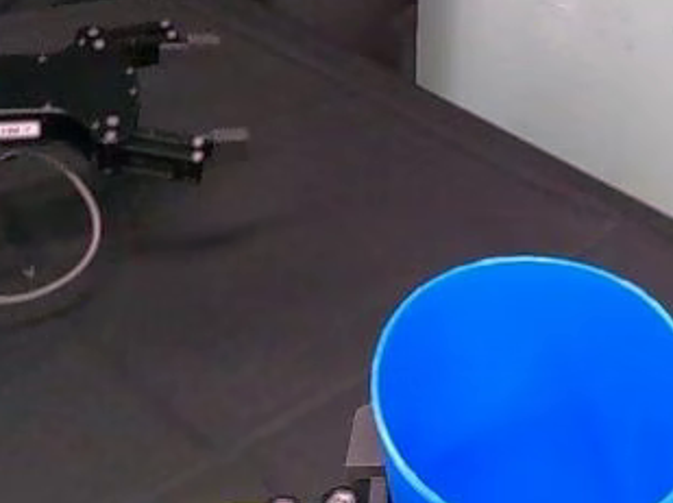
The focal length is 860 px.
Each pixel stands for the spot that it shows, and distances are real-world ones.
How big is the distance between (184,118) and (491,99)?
1.626ft

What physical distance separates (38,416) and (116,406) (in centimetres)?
3.3

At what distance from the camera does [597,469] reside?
0.598ft

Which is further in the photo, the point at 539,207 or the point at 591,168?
the point at 591,168

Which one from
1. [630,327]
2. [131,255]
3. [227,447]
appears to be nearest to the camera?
[630,327]

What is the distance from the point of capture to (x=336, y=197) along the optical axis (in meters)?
0.584

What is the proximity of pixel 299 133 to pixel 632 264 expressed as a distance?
0.273 metres

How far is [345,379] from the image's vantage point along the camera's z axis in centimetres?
44.1

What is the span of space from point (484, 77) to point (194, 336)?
0.689 meters

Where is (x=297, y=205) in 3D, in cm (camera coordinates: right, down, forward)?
(-2.4, -3.1, 57.3)

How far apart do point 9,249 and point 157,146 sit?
5.37 inches

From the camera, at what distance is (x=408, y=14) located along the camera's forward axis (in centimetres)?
96.8

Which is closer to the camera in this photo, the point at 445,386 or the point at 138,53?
the point at 445,386

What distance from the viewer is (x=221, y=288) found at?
1.647 ft

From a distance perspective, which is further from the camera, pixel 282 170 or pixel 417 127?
pixel 417 127

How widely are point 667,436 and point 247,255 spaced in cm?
38.6

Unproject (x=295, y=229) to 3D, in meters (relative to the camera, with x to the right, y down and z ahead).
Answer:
(-0.025, -0.014, 0.551)

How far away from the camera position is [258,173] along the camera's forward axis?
0.608 meters

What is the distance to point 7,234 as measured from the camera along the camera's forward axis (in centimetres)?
54.3

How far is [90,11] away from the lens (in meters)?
0.858

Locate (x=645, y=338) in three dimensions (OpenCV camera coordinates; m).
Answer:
(0.060, 0.017, 0.162)

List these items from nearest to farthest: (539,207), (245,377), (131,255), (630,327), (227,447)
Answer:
(630,327) → (227,447) → (245,377) → (131,255) → (539,207)

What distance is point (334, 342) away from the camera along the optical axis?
0.462 metres
